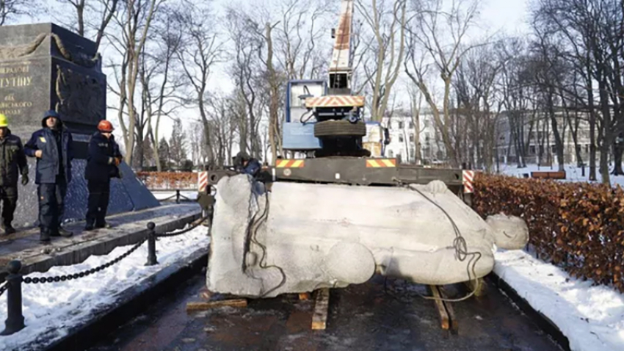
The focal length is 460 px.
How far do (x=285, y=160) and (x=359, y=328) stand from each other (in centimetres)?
337

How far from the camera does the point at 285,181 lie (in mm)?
7098

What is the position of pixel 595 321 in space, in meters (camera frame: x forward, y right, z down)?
(3.97, 2.46, 1.27)

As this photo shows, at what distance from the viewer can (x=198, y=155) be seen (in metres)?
79.4

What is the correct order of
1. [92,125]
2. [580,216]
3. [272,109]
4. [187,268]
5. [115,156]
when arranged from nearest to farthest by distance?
1. [580,216]
2. [187,268]
3. [115,156]
4. [92,125]
5. [272,109]

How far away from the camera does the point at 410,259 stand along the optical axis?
4227mm

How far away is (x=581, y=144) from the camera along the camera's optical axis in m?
70.0

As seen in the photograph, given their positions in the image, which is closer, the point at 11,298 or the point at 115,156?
the point at 11,298

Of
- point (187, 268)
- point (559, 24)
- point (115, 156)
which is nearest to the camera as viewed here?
point (187, 268)

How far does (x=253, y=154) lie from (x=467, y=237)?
44.4 m

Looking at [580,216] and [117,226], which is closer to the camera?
[580,216]

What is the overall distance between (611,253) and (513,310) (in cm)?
111

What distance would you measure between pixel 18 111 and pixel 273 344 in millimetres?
7579

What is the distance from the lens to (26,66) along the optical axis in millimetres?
8578

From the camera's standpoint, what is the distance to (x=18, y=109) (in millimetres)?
8656

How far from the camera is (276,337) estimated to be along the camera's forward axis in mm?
3980

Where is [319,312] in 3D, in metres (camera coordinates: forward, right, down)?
(4.42, 0.07, 1.32)

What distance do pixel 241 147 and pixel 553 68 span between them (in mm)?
30582

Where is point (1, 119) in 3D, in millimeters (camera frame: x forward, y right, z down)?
(6594, -4485, -810)

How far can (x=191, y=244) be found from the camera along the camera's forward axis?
7.55 meters

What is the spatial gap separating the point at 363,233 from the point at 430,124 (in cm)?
7771

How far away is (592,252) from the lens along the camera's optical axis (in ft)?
15.9

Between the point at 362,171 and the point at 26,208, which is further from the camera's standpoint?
the point at 26,208
